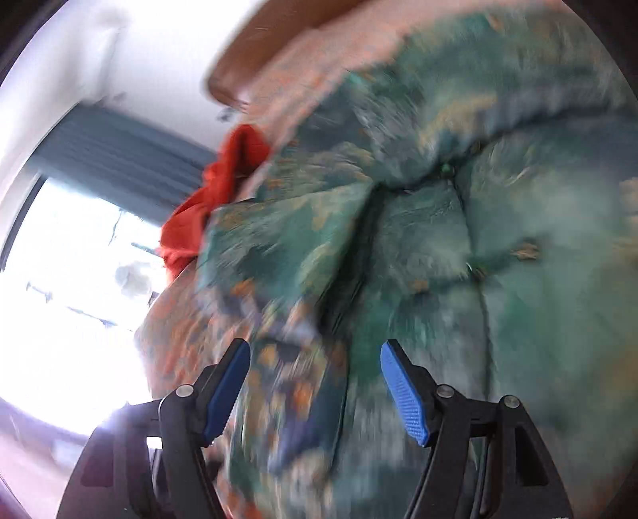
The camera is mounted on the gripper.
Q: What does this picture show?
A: A black gripper with blue pads is in front of a green patterned garment, with a red cloth, a brown wooden piece and a bright window behind it.
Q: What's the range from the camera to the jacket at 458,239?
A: 12.5cm
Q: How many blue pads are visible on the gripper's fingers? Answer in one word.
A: Two
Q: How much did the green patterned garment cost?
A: The photo doesn't show a price, so I can't tell what it cost.
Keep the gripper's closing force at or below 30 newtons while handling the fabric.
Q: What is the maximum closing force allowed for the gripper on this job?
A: 30 newtons
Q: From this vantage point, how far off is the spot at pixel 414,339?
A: 12.4cm
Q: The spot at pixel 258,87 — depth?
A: 120.9cm
